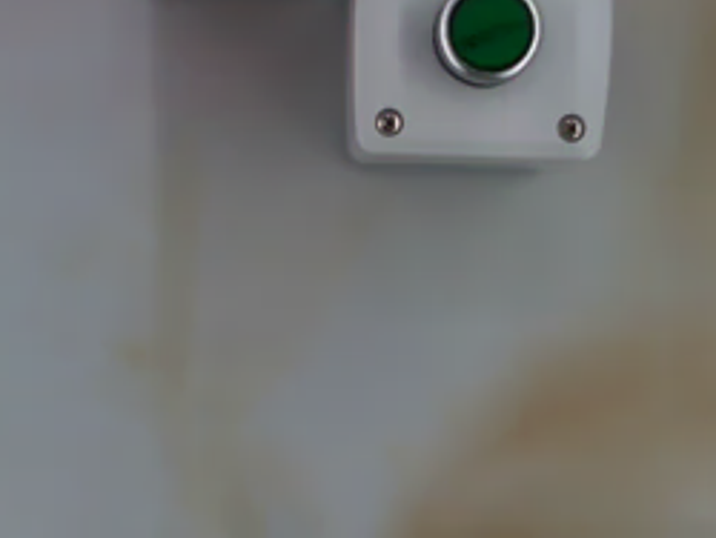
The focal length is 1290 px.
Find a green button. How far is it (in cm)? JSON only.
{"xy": [491, 18], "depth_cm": 36.3}
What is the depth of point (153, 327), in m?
0.45
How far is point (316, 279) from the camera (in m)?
0.45
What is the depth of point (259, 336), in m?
0.45
